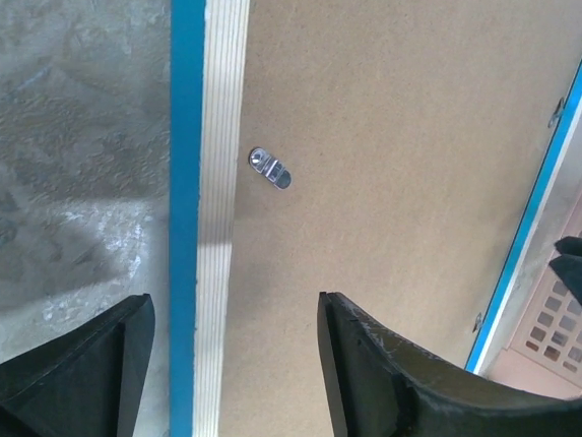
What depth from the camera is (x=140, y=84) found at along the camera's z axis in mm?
133

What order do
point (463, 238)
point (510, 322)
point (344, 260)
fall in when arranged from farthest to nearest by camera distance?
1. point (510, 322)
2. point (463, 238)
3. point (344, 260)

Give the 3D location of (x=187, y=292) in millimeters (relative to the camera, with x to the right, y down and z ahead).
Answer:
(-42, 30, 172)

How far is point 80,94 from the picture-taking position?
4.80 inches

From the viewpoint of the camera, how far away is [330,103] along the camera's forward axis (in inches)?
7.09

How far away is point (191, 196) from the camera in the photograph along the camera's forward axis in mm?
157

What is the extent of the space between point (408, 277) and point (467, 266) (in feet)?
0.292

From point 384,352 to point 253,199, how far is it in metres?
0.096

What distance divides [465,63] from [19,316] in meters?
0.233

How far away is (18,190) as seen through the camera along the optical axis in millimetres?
120

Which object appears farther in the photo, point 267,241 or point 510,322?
point 510,322

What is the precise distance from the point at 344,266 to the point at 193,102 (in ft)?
0.421

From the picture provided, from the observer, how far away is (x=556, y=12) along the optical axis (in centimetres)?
28.2

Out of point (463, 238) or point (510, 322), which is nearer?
point (463, 238)

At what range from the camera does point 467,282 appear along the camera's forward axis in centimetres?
36.8

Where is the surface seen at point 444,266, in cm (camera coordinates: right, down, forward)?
(11.1, 3.5, 32.5)

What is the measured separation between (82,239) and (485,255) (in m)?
0.329

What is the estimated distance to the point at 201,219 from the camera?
0.531ft

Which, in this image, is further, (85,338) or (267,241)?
(267,241)

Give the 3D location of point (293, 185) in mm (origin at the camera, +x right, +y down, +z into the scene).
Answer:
(0, -14, 186)

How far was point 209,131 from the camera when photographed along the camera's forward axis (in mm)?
150

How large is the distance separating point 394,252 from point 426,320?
104 millimetres

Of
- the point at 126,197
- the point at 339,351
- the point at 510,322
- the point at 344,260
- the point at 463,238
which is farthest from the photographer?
the point at 510,322
